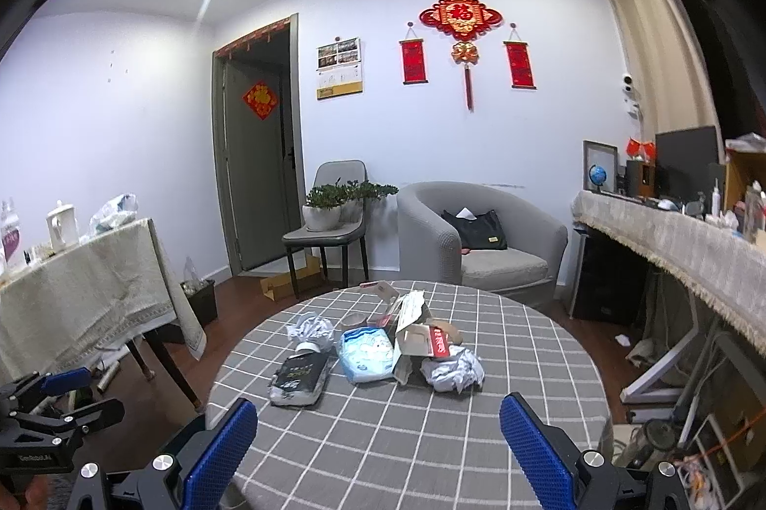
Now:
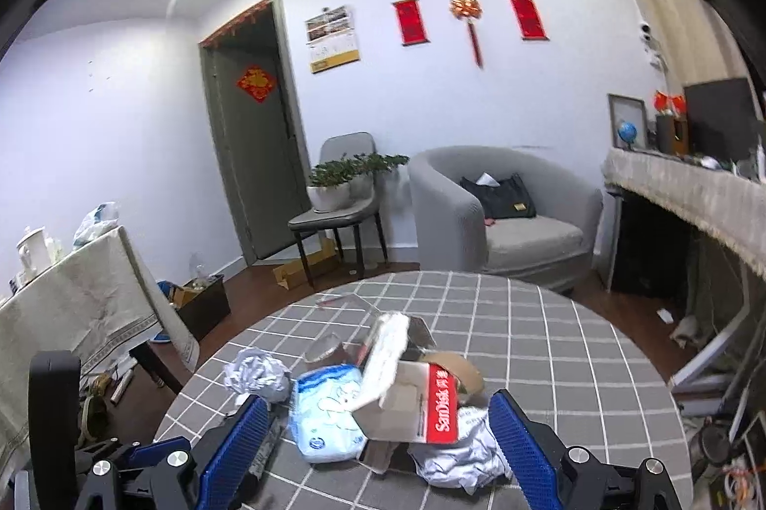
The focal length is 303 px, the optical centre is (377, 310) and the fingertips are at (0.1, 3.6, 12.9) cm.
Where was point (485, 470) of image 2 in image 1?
[466, 374]
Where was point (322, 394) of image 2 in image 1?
[361, 342]
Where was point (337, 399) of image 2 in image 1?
[372, 345]
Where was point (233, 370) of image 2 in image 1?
[293, 328]
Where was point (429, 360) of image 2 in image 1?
[429, 324]
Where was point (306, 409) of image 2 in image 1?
[351, 350]
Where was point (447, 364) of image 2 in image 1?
[440, 325]
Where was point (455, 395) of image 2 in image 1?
[446, 339]
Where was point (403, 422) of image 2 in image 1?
[419, 348]
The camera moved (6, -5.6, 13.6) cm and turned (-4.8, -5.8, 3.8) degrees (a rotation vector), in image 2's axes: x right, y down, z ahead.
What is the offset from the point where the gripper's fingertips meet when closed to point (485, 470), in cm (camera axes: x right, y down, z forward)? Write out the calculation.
Same point in image 1: (466, 374)
Lens distortion: too large to triangulate
Depth ≈ 14.3 cm
Right of the camera ≈ 6.0 cm
Down from the camera ≈ 8.9 cm
From the fingertips = (right, down, depth) − fingertips = (6.0, 8.9, 14.3) − (0.1, 3.6, 12.9) = (5.9, 5.3, 1.4) cm
Would closing now pinch that exact spot? no
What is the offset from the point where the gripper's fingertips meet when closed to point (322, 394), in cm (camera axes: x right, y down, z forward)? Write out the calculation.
Same point in image 1: (361, 342)
Lens distortion: small
Corrected for the turn = (361, 342) rotated by (4.8, 5.8, -3.8) degrees = (393, 316)
Shift in y = 316 − 394 = -78 px
Pixels from centre = 316 − 310 = 6 px
Depth = (focal length × move down − pixels from centre × move ahead) ÷ shift = (303 × (-5.6) − 6 × 13.6) ÷ (-78) = (-1696.8 − 81.6) ÷ (-78) = -1778.4 ÷ (-78) = 22.8 cm
Right of the camera ≈ -4.3 cm
Down from the camera ≈ 6.6 cm
From the fingertips = (right, down, depth) − fingertips = (-4.3, 6.6, 22.8) − (0.1, 3.6, 12.9) = (-4.4, 3.0, 9.9) cm
Would closing now pinch that exact spot? no
